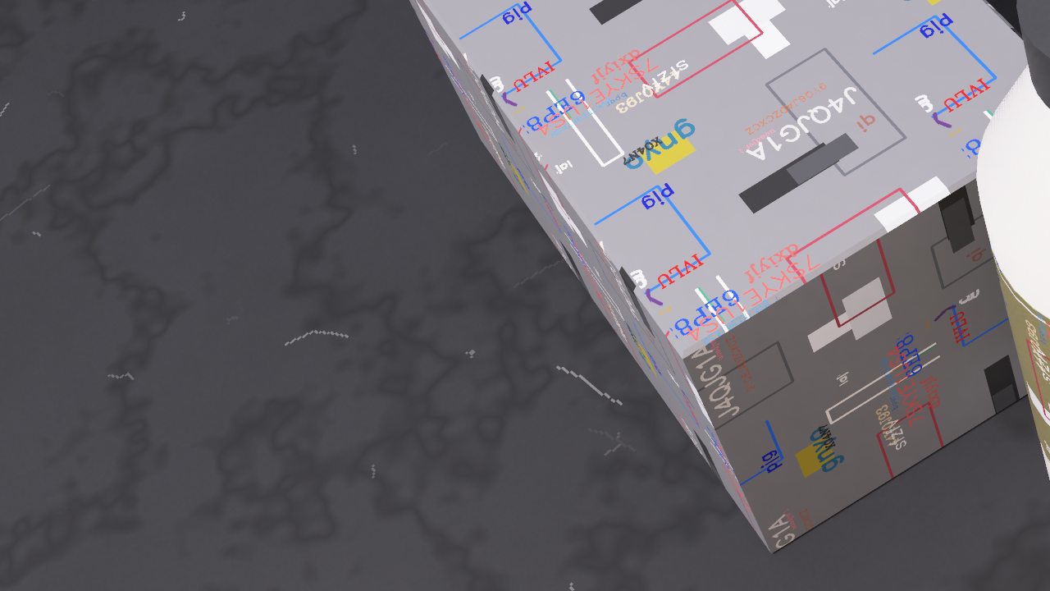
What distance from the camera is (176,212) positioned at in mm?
514

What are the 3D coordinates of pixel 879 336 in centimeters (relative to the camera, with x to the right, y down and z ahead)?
(6.0, 0.7, 38.5)

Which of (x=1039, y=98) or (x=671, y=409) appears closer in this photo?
(x=1039, y=98)

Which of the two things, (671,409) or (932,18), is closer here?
(932,18)

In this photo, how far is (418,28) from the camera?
52.4 cm

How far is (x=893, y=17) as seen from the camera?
15.44 inches

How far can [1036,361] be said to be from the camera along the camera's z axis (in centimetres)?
35.8

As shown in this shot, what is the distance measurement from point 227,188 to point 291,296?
0.039 metres

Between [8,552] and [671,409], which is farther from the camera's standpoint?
[8,552]

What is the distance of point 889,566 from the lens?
0.406 m

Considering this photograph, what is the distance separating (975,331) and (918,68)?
1.89 inches

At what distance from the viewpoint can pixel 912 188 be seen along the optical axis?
369 millimetres

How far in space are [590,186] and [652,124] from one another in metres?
0.016

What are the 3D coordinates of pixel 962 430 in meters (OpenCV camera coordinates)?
(0.080, 0.025, 0.415)

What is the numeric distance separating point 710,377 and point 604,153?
4.8 centimetres

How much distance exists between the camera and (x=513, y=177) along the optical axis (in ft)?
1.547

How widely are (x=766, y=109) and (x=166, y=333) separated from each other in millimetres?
164

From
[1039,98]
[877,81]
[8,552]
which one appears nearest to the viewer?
[1039,98]

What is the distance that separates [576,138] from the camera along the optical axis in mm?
399

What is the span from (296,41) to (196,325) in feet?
0.265

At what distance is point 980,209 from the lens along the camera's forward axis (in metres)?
0.374

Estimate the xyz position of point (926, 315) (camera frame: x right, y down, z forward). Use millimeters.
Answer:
(68, 3, 387)

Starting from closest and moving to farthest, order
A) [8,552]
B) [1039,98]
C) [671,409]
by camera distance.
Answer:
[1039,98], [671,409], [8,552]
